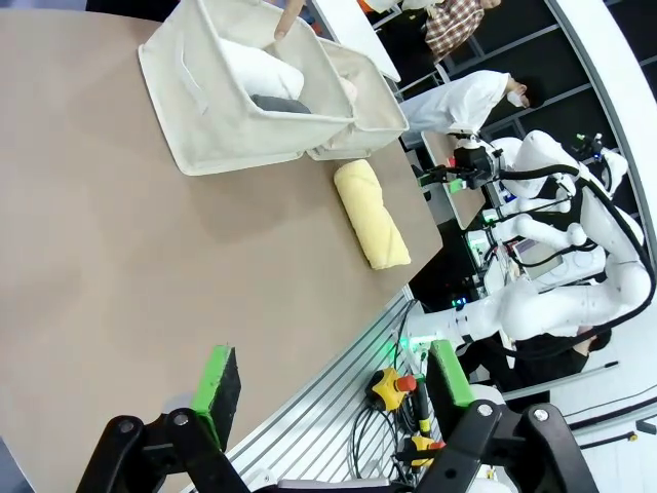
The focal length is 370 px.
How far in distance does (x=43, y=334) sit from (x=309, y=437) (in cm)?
53.2

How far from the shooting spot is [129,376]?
0.303 meters

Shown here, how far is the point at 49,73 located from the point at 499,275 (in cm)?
250.1

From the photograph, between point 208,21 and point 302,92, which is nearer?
point 208,21

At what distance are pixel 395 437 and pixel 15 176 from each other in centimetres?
93.1

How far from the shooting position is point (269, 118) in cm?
39.2

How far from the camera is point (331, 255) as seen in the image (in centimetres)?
63.9

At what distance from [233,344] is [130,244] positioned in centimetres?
16.4

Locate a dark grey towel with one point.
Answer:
(279, 103)

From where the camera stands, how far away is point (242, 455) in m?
0.525

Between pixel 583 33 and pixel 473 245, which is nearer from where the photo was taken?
pixel 473 245

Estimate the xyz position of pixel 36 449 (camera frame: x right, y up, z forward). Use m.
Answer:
(-0.239, -0.162, 0.204)

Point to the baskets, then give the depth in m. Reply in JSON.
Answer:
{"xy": [221, 123], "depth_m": 0.390}

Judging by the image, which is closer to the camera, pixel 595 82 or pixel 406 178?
pixel 406 178

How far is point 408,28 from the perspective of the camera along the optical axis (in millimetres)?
2400

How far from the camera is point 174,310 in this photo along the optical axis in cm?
36.9

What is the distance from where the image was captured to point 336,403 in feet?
2.427

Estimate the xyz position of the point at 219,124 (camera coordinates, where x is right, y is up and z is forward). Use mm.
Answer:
(-123, 145, 392)

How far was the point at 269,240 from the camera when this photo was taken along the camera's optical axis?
52.7 cm
